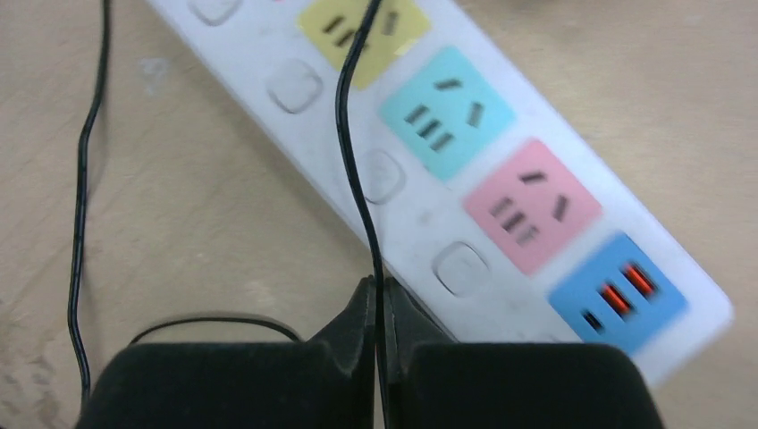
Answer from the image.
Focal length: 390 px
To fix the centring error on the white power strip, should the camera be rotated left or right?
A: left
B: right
B
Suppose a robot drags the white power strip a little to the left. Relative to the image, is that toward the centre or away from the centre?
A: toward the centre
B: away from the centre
A
